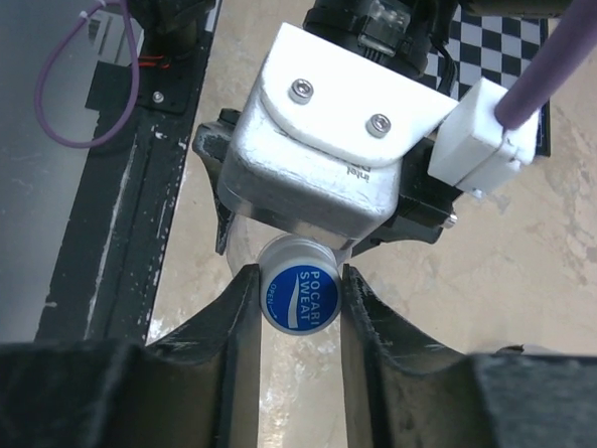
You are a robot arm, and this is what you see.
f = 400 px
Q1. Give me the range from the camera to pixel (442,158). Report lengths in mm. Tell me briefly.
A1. Maybe 90 millimetres.

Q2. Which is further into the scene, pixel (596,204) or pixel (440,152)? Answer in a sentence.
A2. Pixel (596,204) lies farther out.

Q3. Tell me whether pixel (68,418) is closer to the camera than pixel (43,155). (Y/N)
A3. Y.

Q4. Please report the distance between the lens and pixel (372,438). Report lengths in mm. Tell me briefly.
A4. Roughly 66 millimetres.

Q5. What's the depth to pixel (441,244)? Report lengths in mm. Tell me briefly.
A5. 545 millimetres or so.

